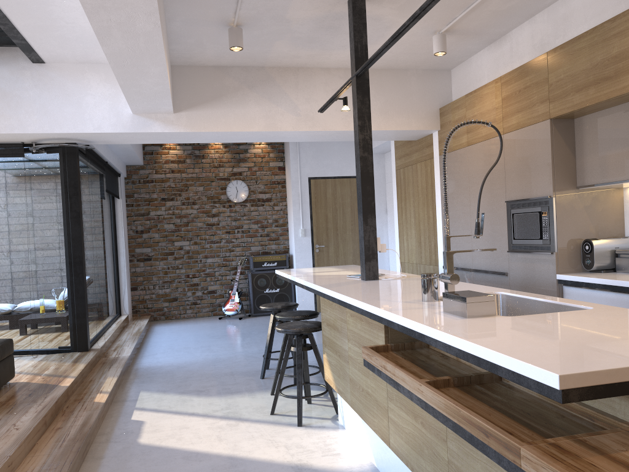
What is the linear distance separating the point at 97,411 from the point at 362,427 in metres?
1.89

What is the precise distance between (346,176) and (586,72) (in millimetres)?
5267

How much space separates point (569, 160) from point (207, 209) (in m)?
5.87

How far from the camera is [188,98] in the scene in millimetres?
5063

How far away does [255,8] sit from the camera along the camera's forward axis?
386 centimetres

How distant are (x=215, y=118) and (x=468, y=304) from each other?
12.2 feet

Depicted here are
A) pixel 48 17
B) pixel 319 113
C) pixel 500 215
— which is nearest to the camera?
pixel 48 17

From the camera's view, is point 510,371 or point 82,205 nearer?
point 510,371

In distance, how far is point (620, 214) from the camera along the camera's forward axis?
4.06 metres

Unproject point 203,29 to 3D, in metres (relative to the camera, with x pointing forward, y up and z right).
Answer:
(4.20, 1.66, -0.86)

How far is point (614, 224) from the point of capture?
160 inches

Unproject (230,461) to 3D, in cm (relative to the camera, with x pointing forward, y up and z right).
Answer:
(306, -122, -47)

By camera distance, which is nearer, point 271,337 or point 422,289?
point 422,289

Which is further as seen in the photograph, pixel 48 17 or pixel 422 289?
pixel 48 17

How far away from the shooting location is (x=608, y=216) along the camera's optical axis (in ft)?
13.3

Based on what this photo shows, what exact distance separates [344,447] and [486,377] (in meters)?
1.58

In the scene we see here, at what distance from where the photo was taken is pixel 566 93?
3.75 m

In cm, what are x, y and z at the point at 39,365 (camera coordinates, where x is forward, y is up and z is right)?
(485, -108, -245)

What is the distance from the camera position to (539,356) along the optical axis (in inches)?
55.9

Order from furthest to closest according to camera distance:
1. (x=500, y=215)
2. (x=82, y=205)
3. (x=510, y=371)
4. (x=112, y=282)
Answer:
1. (x=112, y=282)
2. (x=82, y=205)
3. (x=500, y=215)
4. (x=510, y=371)

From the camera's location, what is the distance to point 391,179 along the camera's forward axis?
8.54 m

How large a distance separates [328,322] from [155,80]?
216 centimetres

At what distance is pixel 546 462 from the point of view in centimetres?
114
